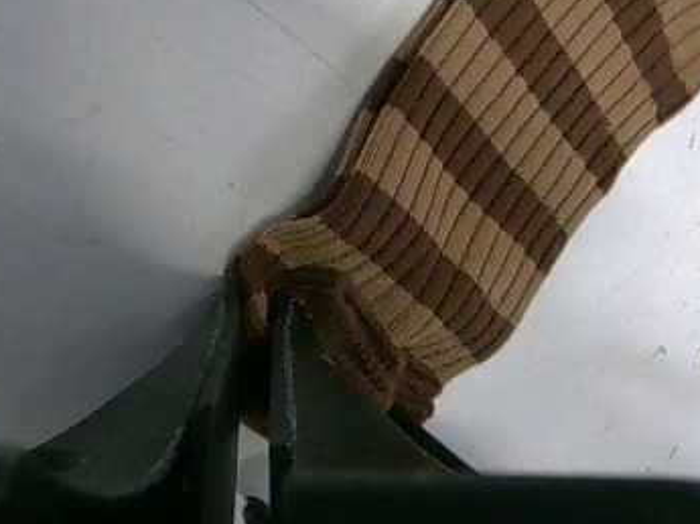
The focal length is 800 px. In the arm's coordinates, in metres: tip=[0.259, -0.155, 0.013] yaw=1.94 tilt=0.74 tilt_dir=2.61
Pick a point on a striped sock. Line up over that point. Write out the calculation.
Striped sock: pixel (540, 104)
Where the gripper would land: (240, 297)
Error right in the image: about 0.071 m
Error up in the image: about 0.029 m
Image right, in the arm's axes = (cos(yaw), sin(yaw)) = (cos(1.94), sin(1.94)) = (-0.361, 0.933)
Image up, in the arm's axes = (-sin(yaw), cos(yaw)) = (-0.933, -0.361)
Move = error right * image right + error up * image up = 0.071 * (-0.361, 0.933) + 0.029 * (-0.933, -0.361) = (-0.053, 0.056) m
Target = tip + move = (0.259, -0.155) + (-0.053, 0.056) = (0.206, -0.099) m
Distance to move = sqrt((-0.053)^2 + 0.056^2) = 0.077 m
Already lined up (within 0.02 m)? 0.077 >= 0.02, so no
